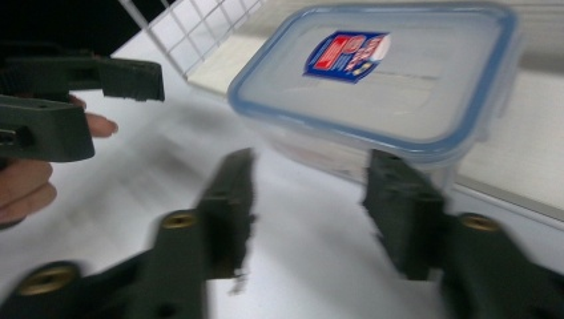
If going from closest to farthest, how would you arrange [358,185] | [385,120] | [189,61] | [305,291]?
[385,120] < [305,291] < [358,185] < [189,61]

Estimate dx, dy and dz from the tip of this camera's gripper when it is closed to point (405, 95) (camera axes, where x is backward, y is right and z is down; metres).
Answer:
(-0.007, 0.042, -0.033)

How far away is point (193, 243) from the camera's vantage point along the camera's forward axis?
0.206 feet

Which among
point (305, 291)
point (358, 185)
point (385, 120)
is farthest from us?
point (358, 185)

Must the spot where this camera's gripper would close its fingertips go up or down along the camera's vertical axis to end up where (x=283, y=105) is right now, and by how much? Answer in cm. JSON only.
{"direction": "up", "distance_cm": 3.3}

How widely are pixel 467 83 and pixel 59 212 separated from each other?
324mm

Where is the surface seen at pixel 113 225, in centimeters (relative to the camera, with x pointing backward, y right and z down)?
(-22.8, -13.3, 5.3)

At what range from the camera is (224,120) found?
25.7 cm

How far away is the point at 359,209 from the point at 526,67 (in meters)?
0.125

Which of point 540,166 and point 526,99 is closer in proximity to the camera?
point 540,166

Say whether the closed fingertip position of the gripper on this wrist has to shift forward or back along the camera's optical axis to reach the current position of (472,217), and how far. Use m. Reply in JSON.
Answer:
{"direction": "back", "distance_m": 0.041}

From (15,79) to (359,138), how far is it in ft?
0.635

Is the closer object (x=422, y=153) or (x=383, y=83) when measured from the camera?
(x=422, y=153)

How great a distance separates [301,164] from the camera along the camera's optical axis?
0.651 feet

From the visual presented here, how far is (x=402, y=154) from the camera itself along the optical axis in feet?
0.292

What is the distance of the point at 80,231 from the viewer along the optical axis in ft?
0.778

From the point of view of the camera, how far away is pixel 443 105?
0.110 meters

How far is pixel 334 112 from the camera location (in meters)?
0.128

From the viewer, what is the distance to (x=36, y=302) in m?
0.051

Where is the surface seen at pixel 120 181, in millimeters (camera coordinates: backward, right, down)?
(-257, -144, 20)

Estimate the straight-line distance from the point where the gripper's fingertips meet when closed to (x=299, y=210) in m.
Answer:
0.071

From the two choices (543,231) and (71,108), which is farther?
(543,231)

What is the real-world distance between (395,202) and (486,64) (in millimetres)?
79

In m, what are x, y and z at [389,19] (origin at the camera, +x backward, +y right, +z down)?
(-0.152, 0.057, -0.074)

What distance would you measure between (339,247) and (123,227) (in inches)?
6.61

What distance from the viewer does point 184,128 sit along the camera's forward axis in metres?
0.271

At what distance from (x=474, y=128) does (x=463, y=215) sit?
4.5 cm
